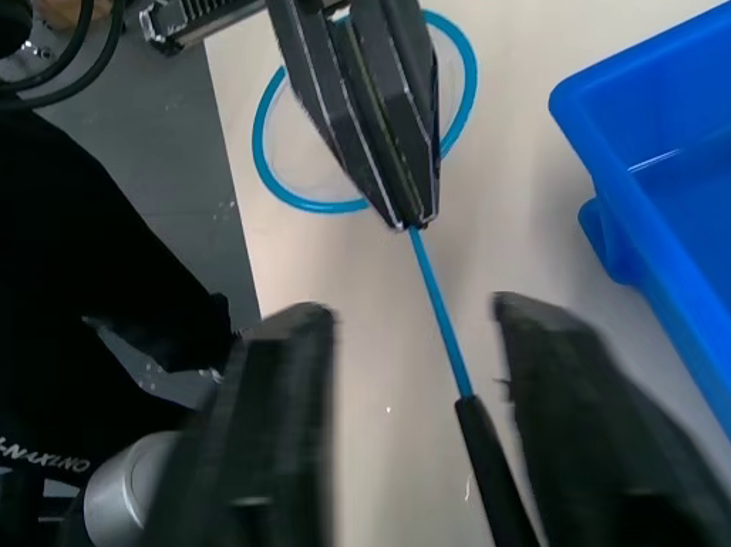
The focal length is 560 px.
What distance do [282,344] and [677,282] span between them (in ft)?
0.398

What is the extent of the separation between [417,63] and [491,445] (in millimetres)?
84

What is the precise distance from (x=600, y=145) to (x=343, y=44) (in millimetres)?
96

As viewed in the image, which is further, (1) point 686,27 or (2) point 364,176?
(1) point 686,27

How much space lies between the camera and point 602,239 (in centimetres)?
23.0

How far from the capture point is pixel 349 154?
0.126 metres

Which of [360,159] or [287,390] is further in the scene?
[360,159]

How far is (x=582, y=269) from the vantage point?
0.814 ft

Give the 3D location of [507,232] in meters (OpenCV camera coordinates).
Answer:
(0.071, -0.021, 0.277)

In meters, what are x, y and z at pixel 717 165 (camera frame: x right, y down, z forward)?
(0.144, -0.044, 0.222)

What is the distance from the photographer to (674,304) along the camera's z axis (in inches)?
5.87

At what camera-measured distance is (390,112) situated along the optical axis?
0.403ft

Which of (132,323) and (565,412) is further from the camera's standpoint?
(132,323)

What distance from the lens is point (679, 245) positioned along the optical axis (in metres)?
0.152

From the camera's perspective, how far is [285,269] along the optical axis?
13.48 inches

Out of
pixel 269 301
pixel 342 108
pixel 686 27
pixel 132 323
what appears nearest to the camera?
pixel 342 108

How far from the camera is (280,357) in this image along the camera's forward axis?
7.2cm

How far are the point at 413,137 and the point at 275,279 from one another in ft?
0.749

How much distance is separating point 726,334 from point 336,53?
11.7 centimetres

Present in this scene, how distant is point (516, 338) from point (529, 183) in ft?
0.712

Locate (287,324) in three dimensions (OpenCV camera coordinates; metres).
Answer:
(-0.011, 0.007, 0.082)

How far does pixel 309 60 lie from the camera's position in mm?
125

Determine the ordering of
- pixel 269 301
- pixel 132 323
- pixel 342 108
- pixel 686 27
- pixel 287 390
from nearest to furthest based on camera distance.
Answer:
pixel 287 390, pixel 342 108, pixel 686 27, pixel 269 301, pixel 132 323
